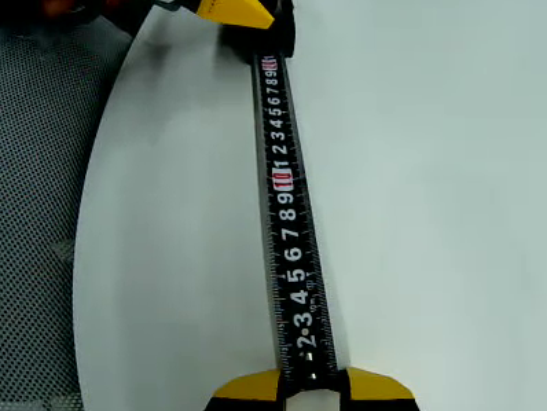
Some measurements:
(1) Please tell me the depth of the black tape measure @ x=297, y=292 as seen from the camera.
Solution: Roughly 0.117 m
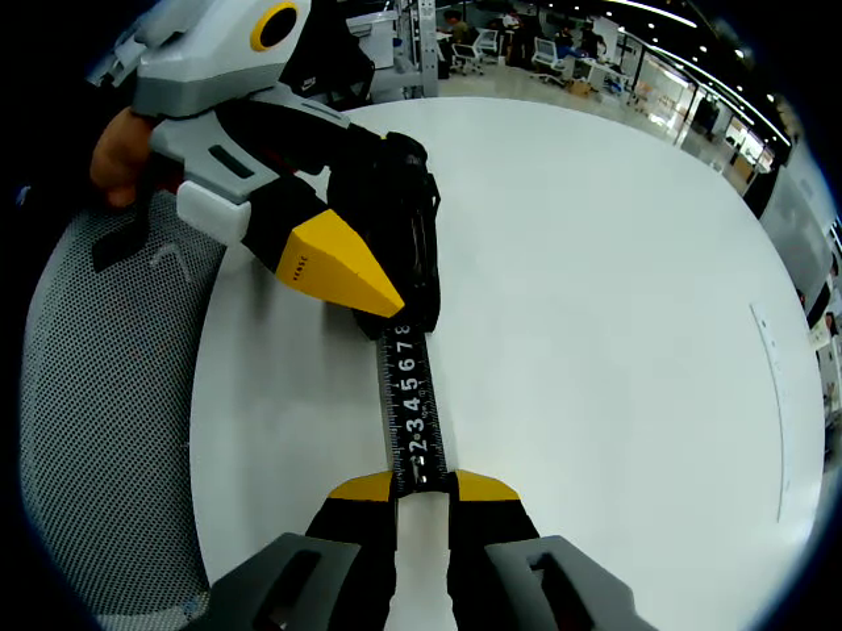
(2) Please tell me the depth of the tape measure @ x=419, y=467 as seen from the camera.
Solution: Roughly 0.108 m
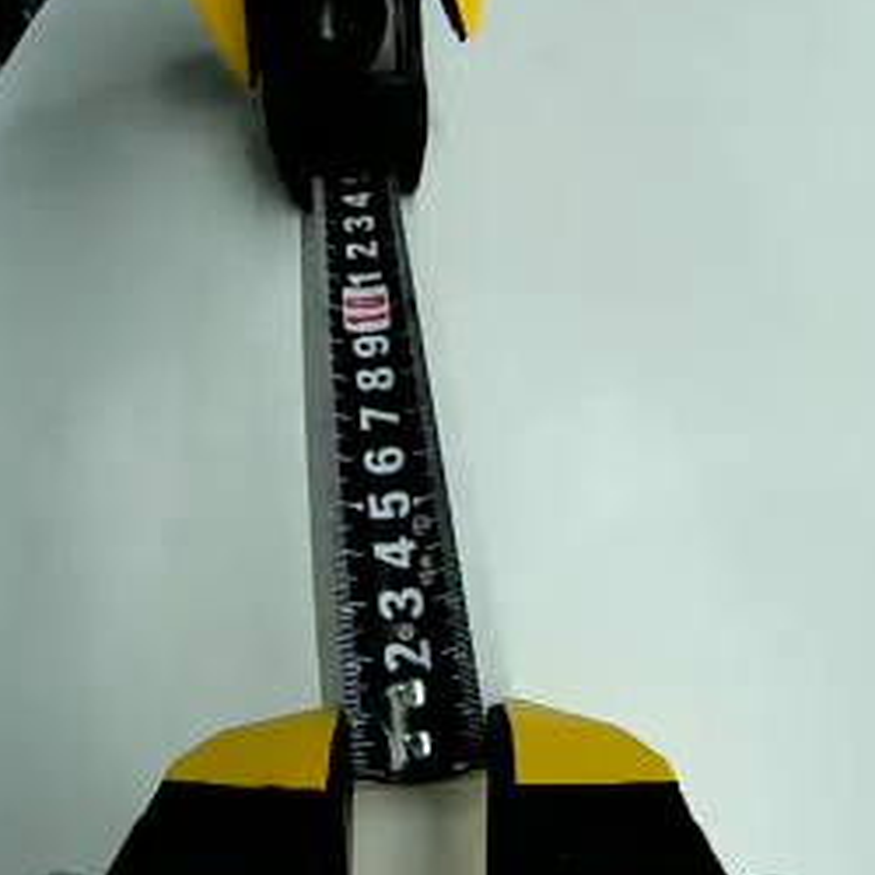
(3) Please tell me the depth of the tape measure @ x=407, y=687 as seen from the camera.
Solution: Roughly 0.118 m
